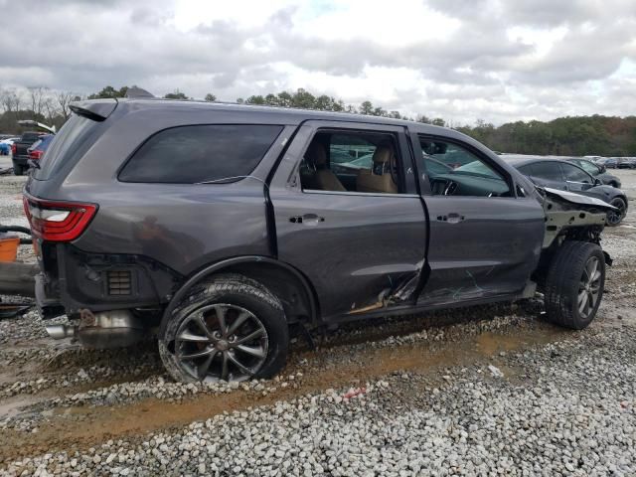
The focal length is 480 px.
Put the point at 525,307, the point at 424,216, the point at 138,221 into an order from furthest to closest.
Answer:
the point at 525,307 > the point at 424,216 > the point at 138,221

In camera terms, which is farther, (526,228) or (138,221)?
(526,228)

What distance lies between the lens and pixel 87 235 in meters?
2.63

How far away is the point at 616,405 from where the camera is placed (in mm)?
3145

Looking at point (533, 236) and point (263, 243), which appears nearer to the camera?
point (263, 243)

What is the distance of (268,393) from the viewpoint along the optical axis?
311 cm

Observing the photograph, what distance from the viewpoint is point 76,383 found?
3.17 meters

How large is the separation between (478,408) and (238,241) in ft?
6.00

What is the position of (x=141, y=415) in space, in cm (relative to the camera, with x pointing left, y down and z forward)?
(103, 103, 281)

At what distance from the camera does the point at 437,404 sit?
3061 millimetres

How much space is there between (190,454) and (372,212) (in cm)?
186

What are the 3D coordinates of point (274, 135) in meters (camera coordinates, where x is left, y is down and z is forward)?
(0.28, -0.67, 3.16)

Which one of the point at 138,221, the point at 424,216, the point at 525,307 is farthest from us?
the point at 525,307

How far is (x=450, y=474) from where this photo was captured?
95.5 inches

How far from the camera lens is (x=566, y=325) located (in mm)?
4348

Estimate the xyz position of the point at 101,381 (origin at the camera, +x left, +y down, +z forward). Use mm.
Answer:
(1434, 946, 3203)

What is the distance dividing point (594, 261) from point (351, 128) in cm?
273

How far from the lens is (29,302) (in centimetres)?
459

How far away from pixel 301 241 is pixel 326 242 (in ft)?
0.59

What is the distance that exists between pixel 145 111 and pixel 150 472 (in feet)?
6.45

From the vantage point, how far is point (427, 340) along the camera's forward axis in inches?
158

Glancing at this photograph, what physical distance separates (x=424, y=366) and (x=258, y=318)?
1346 millimetres

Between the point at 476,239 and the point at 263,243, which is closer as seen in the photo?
the point at 263,243
